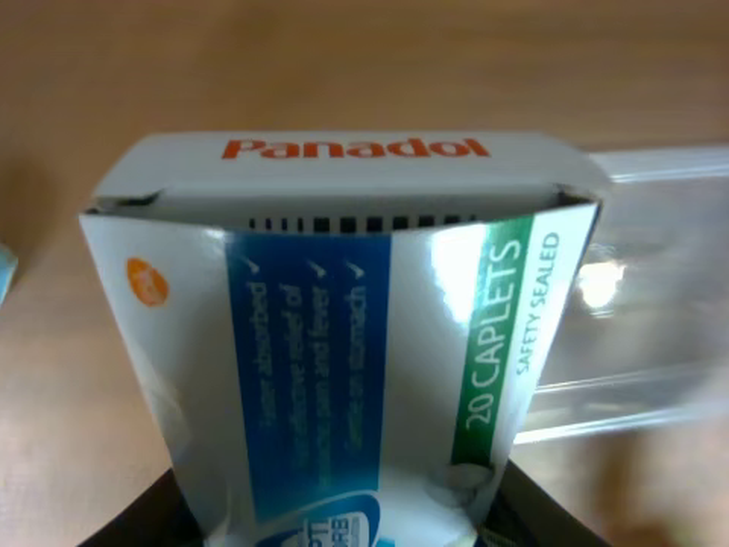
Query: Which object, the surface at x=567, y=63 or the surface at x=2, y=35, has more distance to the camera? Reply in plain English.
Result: I think the surface at x=567, y=63.
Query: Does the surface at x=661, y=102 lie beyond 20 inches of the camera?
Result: No
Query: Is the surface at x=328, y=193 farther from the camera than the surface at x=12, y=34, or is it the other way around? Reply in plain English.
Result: The surface at x=12, y=34, by depth.
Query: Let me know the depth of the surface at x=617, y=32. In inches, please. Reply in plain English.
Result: The camera is 11.1 inches from the surface at x=617, y=32.
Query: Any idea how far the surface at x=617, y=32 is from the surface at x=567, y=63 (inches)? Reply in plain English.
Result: That's roughly 1.3 inches.
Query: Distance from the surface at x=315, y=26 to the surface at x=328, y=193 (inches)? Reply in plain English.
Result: About 9.3 inches apart.
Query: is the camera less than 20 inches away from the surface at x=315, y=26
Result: Yes
